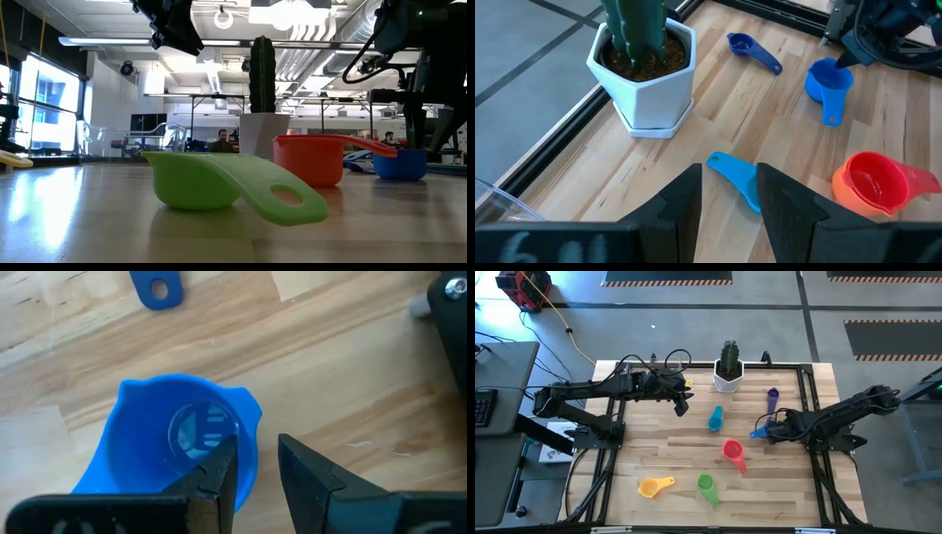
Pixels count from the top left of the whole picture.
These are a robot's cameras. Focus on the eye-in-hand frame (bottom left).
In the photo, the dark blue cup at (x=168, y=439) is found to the left of the gripper.
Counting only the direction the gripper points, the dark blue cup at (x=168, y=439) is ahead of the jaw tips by 4.0 centimetres.
